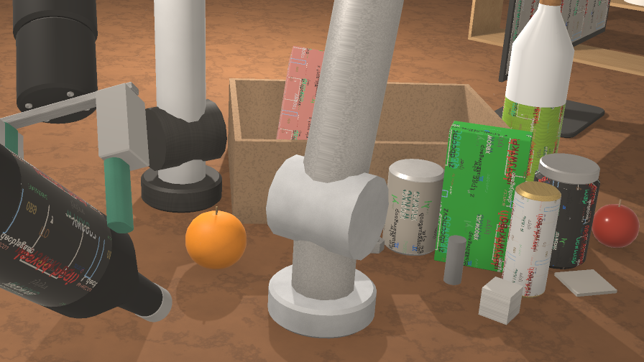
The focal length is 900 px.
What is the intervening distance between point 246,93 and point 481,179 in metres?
0.498

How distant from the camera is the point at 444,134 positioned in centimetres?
153.5

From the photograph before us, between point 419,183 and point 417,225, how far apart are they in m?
0.059

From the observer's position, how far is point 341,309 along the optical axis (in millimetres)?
965

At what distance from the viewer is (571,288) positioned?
1108mm

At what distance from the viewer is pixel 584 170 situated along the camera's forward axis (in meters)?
1.123

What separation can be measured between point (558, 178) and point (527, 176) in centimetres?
21.3

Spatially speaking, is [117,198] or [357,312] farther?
[357,312]

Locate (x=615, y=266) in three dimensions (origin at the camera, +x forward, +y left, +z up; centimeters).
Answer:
(117.9, -38.4, -11.2)

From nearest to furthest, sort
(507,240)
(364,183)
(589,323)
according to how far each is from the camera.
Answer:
(364,183) < (589,323) < (507,240)

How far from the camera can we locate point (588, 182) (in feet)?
3.669

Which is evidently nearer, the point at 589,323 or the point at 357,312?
the point at 357,312

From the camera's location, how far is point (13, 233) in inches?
20.32

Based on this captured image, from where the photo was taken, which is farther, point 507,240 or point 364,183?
point 507,240

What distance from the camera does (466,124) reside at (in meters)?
1.119

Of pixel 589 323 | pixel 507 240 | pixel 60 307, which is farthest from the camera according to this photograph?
pixel 507 240

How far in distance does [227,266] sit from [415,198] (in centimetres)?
25.0

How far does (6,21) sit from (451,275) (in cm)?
156.7

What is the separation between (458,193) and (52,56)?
1.978 ft

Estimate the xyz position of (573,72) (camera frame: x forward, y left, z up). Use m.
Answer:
(2.111, -0.588, 0.253)

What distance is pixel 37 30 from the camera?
26.17 inches

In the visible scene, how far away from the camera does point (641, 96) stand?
6.413 ft

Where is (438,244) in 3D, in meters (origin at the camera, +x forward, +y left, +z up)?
(1.154, -0.150, -0.081)
